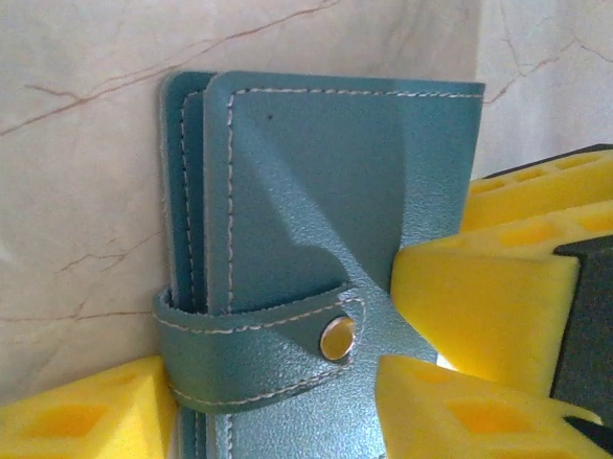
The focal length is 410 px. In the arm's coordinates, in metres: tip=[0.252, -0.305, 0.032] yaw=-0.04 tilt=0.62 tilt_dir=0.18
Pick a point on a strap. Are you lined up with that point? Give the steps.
Strap: at (258, 340)
Where the gripper would land if lowered vertically: (275, 377)
Offset right in the picture ≈ -0.009 m
Offset up in the picture ≈ 0.018 m
Picture right, in the arm's axes = (cos(yaw), sin(yaw)) = (cos(-0.04), sin(-0.04)) = (0.999, -0.040)
Picture up, in the arm's axes = (-sin(yaw), cos(yaw)) = (0.040, 0.999)
Move = offset right × picture right + offset up × picture up = -0.009 × (0.999, -0.040) + 0.018 × (0.040, 0.999) = (-0.008, 0.018) m
Target = tip + move = (0.252, -0.305) + (-0.008, 0.018) = (0.244, -0.287) m
Length of the move = √((-0.008)² + 0.018²) = 0.01970 m
Lined up (within 0.02 m)? 0.01970 < 0.02, so yes
